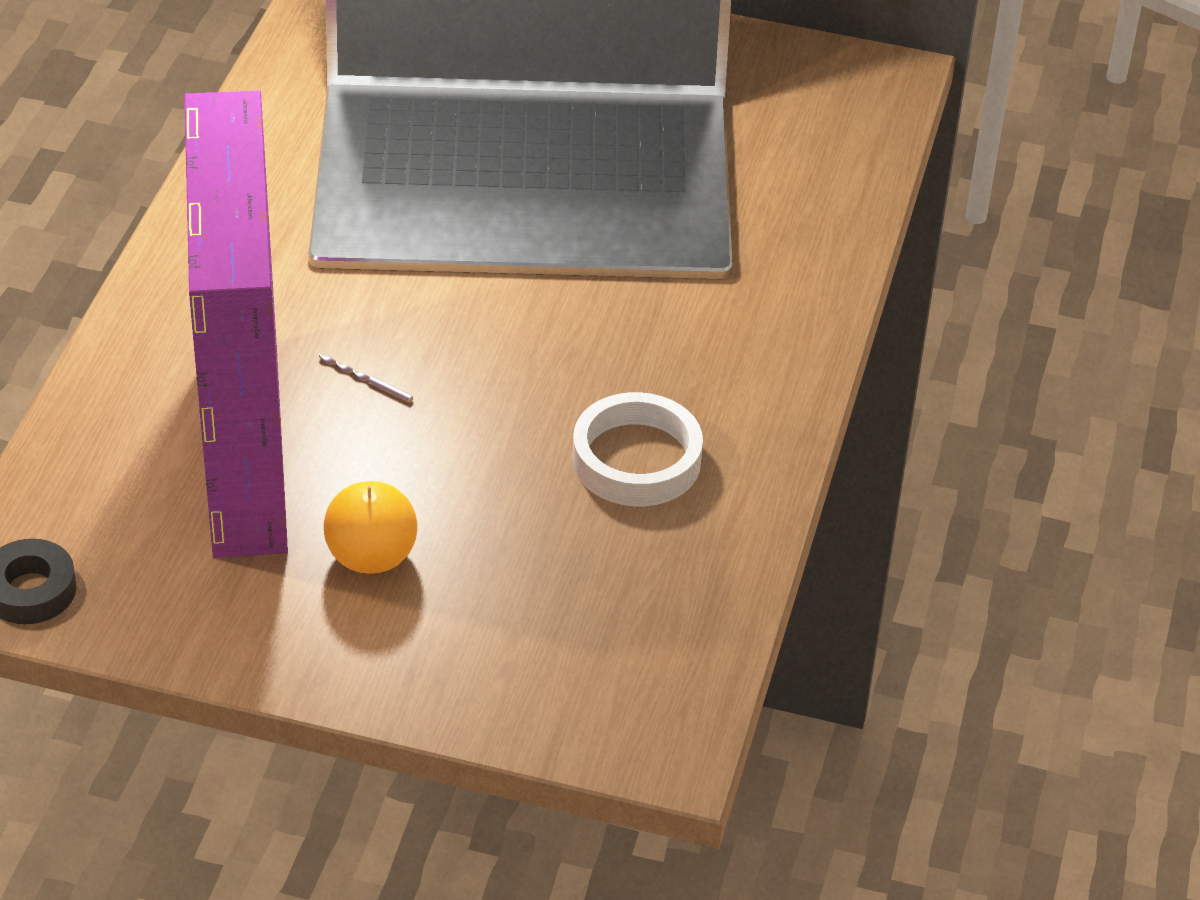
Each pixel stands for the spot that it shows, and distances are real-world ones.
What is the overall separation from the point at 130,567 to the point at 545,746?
337 millimetres

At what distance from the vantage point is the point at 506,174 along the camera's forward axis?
236.2 centimetres

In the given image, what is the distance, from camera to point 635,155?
238.5cm

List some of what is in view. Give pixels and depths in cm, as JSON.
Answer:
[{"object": "laptop", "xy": [525, 138], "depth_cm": 239.7}]

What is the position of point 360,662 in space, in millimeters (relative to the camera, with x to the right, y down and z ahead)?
(-167, 148, 2005)

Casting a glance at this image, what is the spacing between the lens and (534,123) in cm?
241.0

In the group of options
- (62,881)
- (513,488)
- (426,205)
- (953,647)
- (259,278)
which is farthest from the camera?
(953,647)

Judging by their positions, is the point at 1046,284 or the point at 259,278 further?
the point at 1046,284

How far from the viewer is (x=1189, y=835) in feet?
10.103

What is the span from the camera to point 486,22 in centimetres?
240.9

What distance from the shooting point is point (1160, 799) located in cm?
311.3

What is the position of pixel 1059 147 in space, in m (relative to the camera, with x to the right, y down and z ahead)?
(0.621, -0.409, 3.895)

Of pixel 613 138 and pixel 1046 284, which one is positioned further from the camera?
pixel 1046 284

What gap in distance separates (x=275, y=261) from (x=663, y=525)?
0.414 metres

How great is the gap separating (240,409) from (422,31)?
559mm

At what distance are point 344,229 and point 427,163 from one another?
10.5 centimetres

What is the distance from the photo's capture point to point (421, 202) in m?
2.335

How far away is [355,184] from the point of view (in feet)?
7.704
